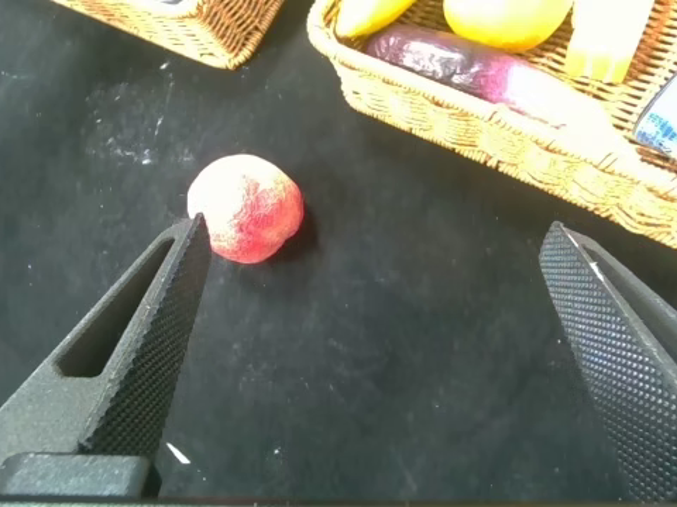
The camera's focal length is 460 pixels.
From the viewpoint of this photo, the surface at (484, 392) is 25.5 cm away.
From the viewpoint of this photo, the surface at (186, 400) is 31.9 cm away.
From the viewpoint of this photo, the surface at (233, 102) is 37.2 cm away.
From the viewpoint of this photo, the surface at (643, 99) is 26.1 cm away.
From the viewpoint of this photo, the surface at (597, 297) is 9.4 cm away.
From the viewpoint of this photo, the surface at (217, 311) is 32.8 cm away.
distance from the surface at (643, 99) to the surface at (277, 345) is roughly 26.8 cm
